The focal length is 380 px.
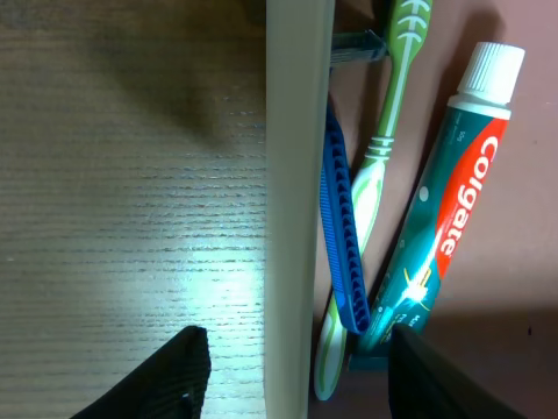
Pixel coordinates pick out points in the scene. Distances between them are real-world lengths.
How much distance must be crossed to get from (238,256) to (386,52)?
0.098m

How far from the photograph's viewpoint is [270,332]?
0.553ft

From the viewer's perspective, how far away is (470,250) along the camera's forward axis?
171 millimetres

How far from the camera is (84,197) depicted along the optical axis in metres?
0.144

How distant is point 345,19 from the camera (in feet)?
0.425

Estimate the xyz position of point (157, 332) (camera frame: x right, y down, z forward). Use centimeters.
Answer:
(-5.4, 5.5, 16.9)

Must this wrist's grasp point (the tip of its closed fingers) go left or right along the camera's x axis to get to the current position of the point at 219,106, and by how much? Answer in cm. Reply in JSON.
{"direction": "left", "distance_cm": 2.3}

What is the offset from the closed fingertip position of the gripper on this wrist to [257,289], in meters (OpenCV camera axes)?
(-0.011, 0.001, 0.072)

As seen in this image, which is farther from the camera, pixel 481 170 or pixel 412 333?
pixel 481 170

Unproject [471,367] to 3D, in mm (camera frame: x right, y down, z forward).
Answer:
(104, 85, 199)

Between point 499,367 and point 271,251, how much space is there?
0.489 ft

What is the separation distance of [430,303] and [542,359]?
10.3 centimetres

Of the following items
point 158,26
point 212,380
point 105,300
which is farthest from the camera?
point 212,380

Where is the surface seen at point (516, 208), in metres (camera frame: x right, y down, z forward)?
(0.107, 0.000, 0.166)

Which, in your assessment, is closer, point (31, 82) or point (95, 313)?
point (31, 82)

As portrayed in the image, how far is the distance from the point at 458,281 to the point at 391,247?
42 mm

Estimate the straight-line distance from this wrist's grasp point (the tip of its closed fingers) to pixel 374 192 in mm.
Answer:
73

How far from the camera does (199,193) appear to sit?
0.149 meters

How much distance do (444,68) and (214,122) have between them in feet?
0.289

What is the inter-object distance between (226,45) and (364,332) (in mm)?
124

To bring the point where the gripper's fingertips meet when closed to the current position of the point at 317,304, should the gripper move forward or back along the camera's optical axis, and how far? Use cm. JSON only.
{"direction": "forward", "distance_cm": 7.7}

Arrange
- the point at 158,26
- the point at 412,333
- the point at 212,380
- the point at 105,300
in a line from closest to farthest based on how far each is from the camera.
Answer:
the point at 412,333 → the point at 158,26 → the point at 105,300 → the point at 212,380

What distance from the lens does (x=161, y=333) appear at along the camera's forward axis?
0.170 meters

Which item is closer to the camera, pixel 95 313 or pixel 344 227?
pixel 344 227

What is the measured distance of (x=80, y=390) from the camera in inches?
6.93

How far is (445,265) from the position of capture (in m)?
0.153

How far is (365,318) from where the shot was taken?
154 millimetres
